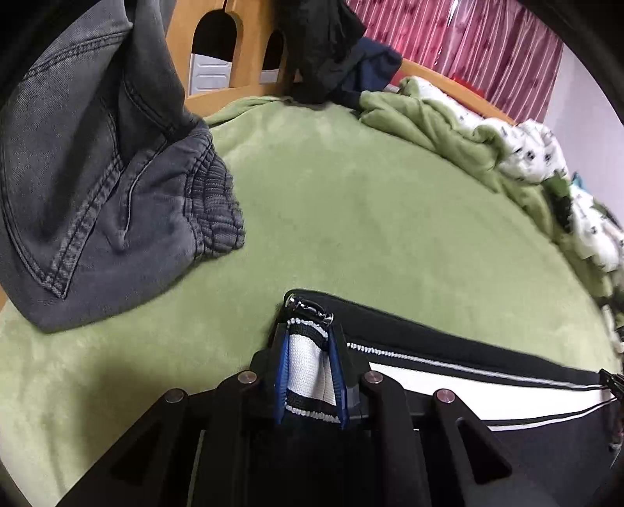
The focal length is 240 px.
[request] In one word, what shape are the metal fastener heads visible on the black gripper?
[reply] Round
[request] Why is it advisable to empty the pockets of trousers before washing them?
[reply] Items left in the pockets, such as tissues or coins, may be ruined or may damage the laundry or the machine.
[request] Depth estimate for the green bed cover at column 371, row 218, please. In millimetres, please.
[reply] 233 millimeters
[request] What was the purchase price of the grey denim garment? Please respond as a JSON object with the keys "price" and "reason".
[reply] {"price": null, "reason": "The price cannot be determined from the photo."}
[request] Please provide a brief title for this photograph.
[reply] Robotic Gripper Handling Clothes on a Bed
